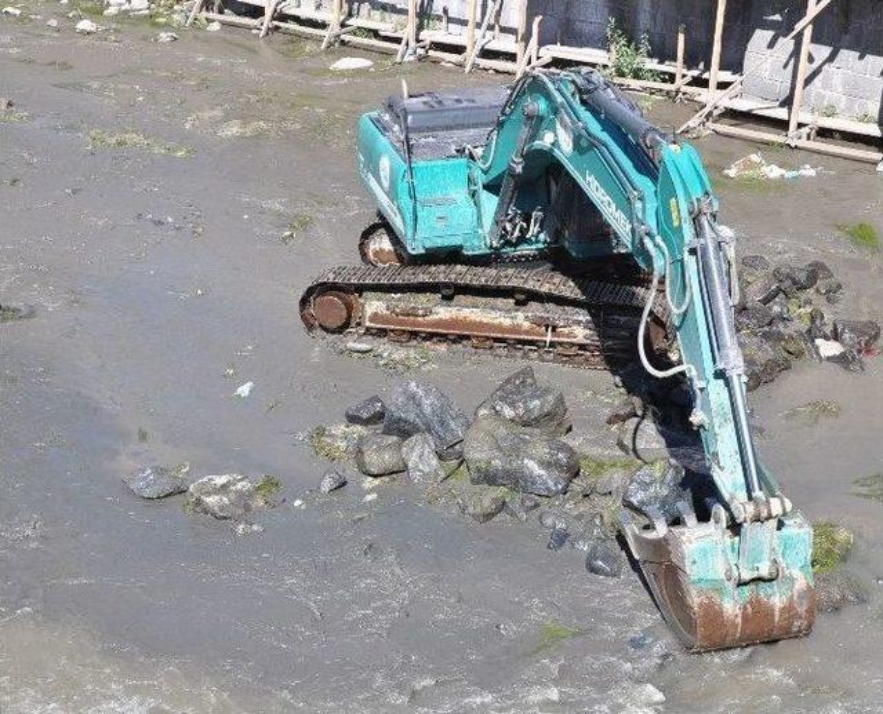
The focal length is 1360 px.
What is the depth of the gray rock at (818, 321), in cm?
1221.1
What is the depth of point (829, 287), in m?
13.258
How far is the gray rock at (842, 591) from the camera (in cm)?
865.6
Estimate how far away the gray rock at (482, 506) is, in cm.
962.5
